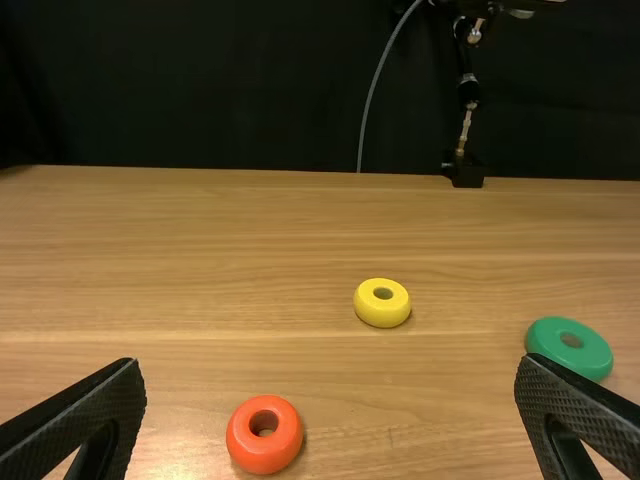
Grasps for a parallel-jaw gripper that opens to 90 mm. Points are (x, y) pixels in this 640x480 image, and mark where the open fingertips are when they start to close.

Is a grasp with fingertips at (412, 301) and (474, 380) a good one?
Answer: No

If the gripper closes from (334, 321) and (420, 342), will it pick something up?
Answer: No

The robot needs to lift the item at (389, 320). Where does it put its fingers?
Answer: [[340, 301], [421, 317]]

